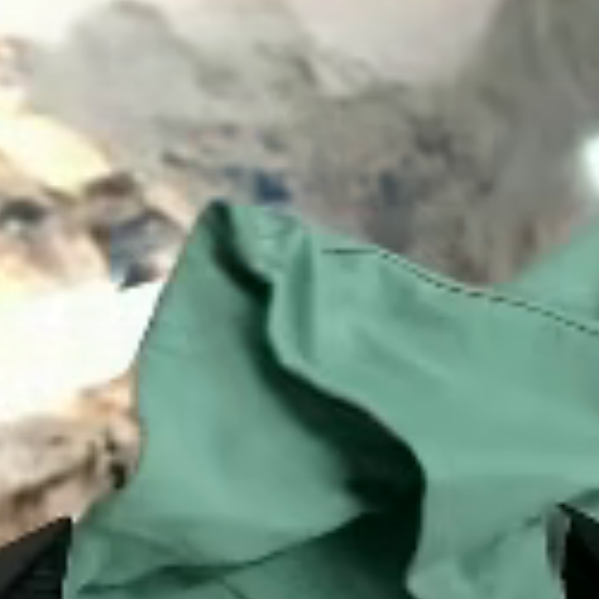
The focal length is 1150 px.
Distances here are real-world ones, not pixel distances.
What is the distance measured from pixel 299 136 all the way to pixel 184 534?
15.3 centimetres

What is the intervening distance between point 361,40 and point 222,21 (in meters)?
0.056

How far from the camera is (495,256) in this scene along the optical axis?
17.07 inches

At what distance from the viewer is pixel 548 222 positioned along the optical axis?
45.1 centimetres

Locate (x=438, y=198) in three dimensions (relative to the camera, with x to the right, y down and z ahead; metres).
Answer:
(0.052, -0.037, 0.431)

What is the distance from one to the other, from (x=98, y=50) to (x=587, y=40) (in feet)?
0.722

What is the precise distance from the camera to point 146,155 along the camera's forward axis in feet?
1.229

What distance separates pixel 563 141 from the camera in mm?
473

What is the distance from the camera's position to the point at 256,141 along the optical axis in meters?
0.396

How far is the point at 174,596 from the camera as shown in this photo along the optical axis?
335 mm

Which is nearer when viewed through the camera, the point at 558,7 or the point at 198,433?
the point at 198,433

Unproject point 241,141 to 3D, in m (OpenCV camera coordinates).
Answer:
(-0.019, -0.053, 0.393)

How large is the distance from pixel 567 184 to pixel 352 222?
106 mm

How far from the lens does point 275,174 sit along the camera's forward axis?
0.396 meters

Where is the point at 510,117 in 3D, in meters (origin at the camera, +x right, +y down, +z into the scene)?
(0.084, -0.072, 0.463)

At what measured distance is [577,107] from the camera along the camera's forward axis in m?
0.481

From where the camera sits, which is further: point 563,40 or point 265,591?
point 563,40

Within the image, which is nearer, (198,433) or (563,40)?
(198,433)

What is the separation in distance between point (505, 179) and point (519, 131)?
0.93 inches

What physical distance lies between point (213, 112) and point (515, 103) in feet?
0.453

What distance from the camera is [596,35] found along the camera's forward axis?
494 mm
